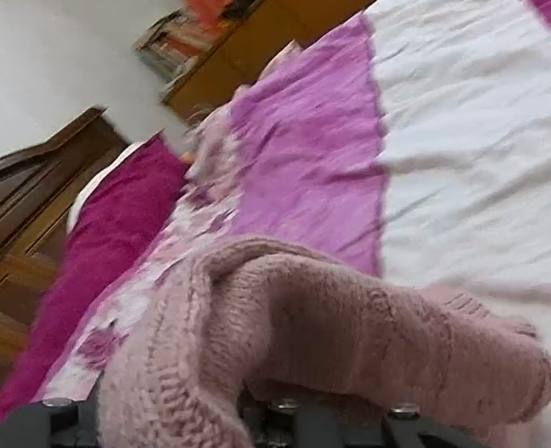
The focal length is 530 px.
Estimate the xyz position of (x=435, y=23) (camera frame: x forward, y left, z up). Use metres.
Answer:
(0.817, -0.275, 0.327)

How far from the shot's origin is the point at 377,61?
2.979ft

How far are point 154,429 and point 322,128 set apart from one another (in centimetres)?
85.4

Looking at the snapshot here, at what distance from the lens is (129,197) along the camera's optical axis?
1.35m

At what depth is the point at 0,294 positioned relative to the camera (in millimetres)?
1308

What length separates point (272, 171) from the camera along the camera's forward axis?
1005 mm

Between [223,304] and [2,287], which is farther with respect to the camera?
[2,287]

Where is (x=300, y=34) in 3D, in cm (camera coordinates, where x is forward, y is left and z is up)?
(229.4, -13.2, 84.3)

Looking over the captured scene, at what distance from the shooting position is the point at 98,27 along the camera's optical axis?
104.77 inches

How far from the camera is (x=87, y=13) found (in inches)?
105.09

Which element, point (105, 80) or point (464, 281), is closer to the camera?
point (464, 281)

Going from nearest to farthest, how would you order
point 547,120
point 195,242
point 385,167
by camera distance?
point 547,120
point 385,167
point 195,242

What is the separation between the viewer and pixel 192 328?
103mm

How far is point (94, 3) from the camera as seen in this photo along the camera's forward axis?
2738 millimetres

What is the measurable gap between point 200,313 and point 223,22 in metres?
2.53

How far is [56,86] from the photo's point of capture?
2.16 m

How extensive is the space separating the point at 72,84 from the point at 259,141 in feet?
4.89

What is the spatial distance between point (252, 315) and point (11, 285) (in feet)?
4.70

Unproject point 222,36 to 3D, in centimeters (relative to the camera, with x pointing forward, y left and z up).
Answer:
(240.0, 22.6, 88.0)

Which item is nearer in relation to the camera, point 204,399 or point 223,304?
point 204,399

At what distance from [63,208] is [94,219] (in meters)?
0.45

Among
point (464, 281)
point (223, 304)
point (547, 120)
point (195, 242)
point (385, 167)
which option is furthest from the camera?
point (195, 242)

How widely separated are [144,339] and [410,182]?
52.3 cm
